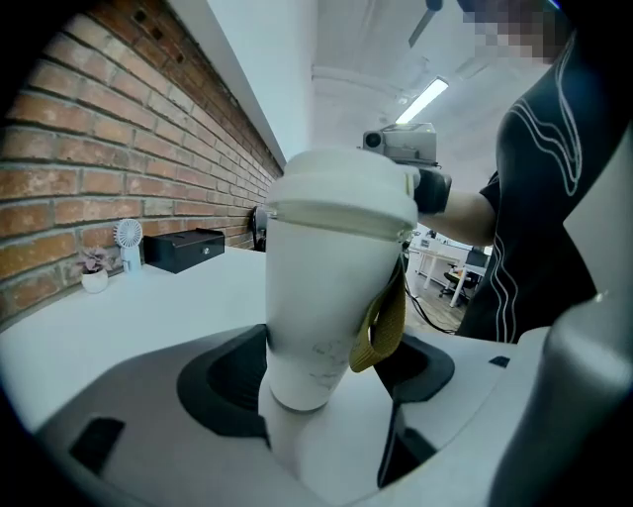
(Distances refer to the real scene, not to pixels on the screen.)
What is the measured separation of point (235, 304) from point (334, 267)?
27.7cm

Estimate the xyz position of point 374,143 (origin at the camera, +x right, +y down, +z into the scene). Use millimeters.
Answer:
(65, -125, 142)

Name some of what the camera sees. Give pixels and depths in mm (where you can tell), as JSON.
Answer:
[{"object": "white bottle", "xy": [321, 298], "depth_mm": 56}, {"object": "olive strap", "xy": [386, 322]}]

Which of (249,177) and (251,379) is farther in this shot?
(249,177)

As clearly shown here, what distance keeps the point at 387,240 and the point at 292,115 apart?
151.3 centimetres

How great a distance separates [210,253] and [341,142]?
3324mm

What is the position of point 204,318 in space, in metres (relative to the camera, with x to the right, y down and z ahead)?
(-0.185, 0.108, 0.200)

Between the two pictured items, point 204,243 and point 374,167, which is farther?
point 204,243

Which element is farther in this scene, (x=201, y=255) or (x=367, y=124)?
(x=367, y=124)

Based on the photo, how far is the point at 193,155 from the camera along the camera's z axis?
1.260 ft

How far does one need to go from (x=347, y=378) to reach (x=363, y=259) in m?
0.185

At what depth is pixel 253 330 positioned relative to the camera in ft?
0.231

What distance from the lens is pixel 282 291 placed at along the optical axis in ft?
0.204

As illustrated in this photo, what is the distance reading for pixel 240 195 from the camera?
2.696 ft

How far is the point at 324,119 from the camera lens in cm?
234.9

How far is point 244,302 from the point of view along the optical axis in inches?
10.60

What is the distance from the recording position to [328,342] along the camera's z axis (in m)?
0.064

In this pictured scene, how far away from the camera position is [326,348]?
0.214ft
